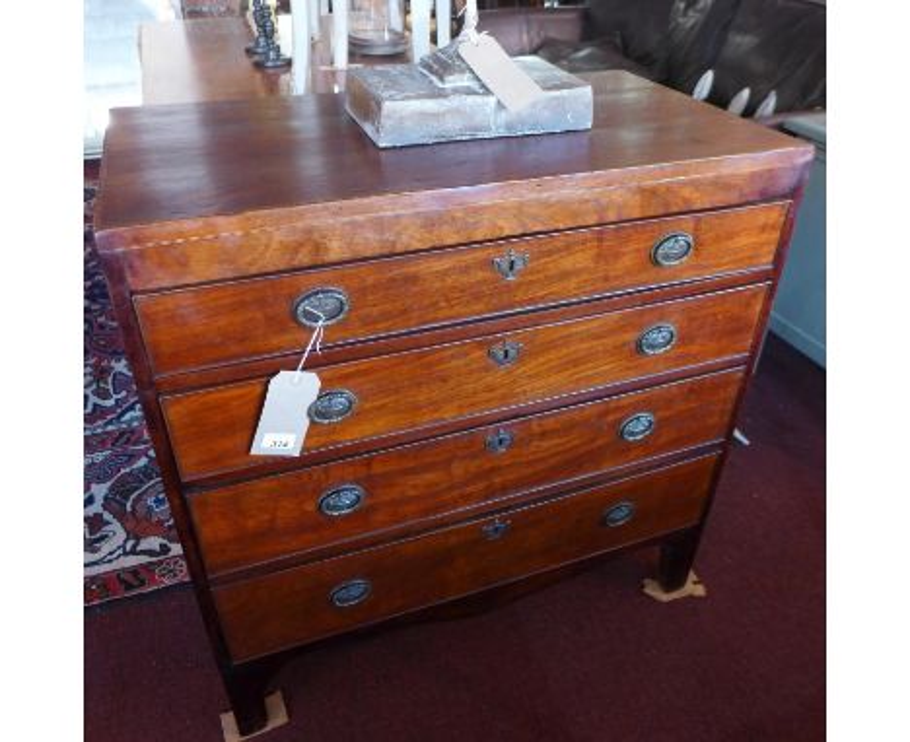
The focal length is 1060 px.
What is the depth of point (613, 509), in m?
1.724
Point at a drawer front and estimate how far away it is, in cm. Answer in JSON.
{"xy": [450, 286], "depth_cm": 131.8}
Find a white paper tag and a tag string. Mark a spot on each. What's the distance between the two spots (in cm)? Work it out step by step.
White paper tag: at (284, 414), depth ≈ 130.4 cm
Tag string: at (312, 342), depth ≈ 128.2 cm
Difference in the image plane ≈ 9.5 cm
Depth difference = 130.4 − 128.2 = 2.2 cm
Total distance = √(difference in the image plane² + depth difference²) = √(9.5² + 2.2²) = 9.8 cm
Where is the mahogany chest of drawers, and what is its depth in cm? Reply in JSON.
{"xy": [434, 346], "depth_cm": 136.3}
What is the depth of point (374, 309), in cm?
129.5
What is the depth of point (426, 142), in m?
1.364
